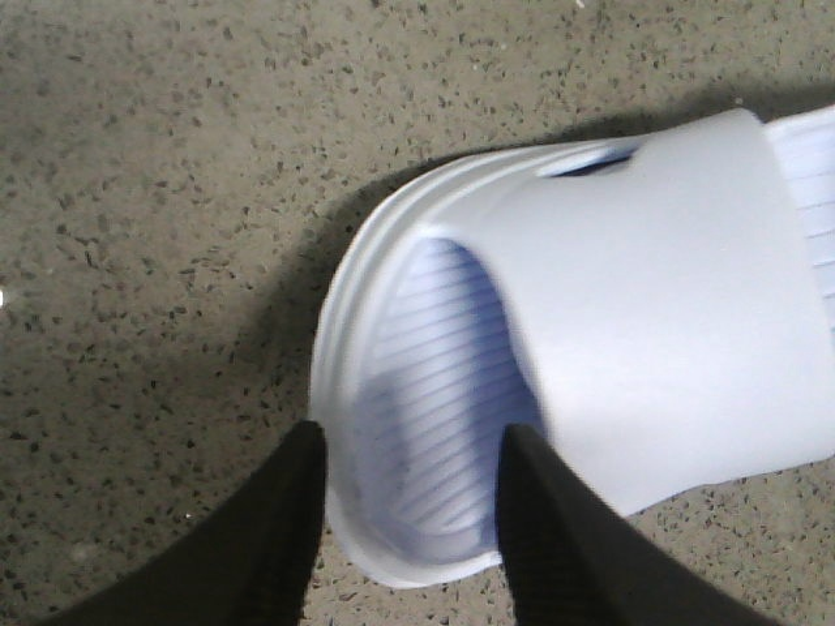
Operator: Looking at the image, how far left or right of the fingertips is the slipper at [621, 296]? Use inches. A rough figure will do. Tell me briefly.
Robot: Close to 2 inches right.
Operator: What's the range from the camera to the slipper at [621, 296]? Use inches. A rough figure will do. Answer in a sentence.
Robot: That's 6 inches.
